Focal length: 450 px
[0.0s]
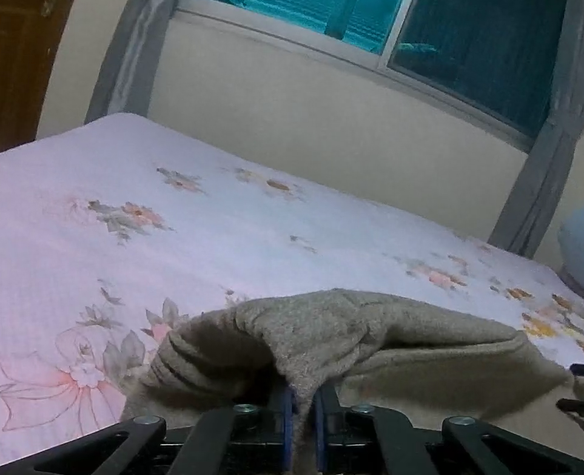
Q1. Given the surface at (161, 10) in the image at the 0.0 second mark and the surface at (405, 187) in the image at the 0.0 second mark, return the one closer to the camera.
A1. the surface at (161, 10) in the image at the 0.0 second mark

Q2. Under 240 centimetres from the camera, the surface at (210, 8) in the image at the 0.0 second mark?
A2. yep

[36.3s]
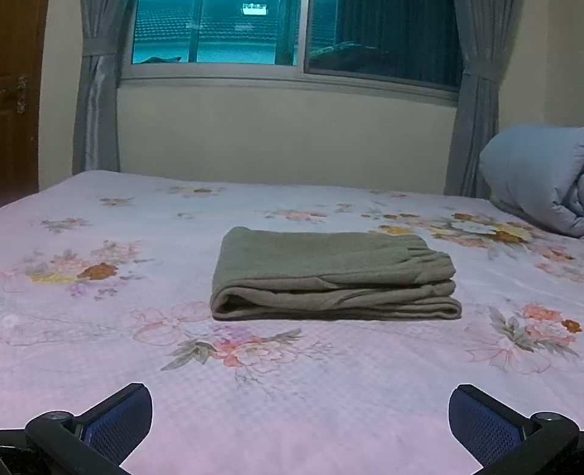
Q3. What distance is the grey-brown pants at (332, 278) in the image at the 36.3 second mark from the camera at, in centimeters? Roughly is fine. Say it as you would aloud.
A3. fifty-two centimetres

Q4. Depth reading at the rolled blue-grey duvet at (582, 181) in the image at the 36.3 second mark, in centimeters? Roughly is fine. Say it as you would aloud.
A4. one hundred seven centimetres

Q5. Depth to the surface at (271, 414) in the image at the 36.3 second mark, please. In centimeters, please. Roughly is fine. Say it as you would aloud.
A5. thirty-two centimetres

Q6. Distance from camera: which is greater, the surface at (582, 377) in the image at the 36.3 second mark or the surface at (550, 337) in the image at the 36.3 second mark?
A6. the surface at (550, 337) in the image at the 36.3 second mark

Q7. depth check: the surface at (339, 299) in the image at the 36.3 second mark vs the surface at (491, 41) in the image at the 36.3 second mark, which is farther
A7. the surface at (491, 41) in the image at the 36.3 second mark

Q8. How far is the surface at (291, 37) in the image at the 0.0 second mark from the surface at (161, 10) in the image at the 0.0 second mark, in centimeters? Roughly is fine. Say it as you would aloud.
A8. fifty centimetres

